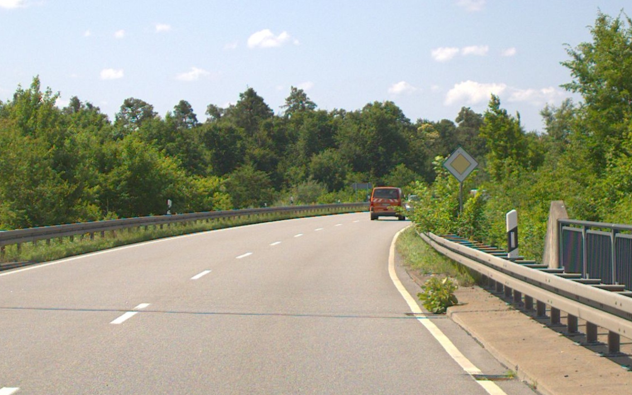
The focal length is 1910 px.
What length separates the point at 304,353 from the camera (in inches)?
743

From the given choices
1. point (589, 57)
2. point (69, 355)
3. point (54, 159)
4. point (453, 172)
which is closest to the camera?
point (69, 355)

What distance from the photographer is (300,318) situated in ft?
80.2

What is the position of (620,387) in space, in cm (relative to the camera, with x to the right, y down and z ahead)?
(232, 144, 1459)

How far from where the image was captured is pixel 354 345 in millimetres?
19659

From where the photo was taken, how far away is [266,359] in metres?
18.0

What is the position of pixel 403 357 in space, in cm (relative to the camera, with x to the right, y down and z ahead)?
(84, 153, 1836)

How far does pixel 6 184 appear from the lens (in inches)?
2476

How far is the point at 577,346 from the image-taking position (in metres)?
18.5

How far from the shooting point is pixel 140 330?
21.9 m

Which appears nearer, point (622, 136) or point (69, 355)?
point (69, 355)

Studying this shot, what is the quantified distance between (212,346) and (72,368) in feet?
9.68

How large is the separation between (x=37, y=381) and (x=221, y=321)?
8.11 m

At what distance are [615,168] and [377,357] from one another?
28.4 meters

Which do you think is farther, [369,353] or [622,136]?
[622,136]

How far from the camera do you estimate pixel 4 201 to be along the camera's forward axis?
2422 inches

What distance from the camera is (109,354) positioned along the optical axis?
1833 centimetres

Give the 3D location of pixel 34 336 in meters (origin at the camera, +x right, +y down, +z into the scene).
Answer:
(-3.05, 1.49, 20.63)

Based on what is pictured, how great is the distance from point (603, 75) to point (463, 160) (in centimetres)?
669

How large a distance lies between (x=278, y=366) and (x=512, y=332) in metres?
4.16

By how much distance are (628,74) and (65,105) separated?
115 feet

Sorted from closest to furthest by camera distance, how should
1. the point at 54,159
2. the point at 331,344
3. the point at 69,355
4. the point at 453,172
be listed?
the point at 69,355 < the point at 331,344 < the point at 453,172 < the point at 54,159
